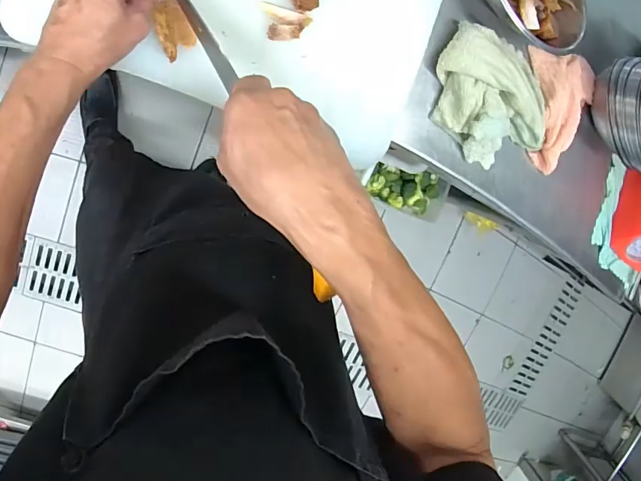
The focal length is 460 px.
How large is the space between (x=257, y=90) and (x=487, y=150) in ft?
1.061

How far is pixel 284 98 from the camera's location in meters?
0.300

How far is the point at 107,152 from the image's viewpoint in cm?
87.4

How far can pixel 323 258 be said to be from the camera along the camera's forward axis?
281mm

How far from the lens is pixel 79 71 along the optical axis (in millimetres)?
283

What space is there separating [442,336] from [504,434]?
7.429 feet

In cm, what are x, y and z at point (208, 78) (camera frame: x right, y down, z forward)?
(-9.3, -15.3, 40.0)

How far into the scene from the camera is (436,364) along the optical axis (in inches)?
11.98

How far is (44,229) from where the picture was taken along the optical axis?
115.6cm

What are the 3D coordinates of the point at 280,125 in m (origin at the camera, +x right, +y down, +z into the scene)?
(-0.022, -0.073, 0.287)

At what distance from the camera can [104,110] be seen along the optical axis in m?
1.075

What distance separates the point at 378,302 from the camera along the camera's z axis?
0.287 metres

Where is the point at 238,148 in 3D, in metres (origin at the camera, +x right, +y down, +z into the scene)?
(-0.051, -0.060, 0.291)

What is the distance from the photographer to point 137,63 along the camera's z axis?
0.363 m

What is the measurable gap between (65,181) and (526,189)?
1.137 meters

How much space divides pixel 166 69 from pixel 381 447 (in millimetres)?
364
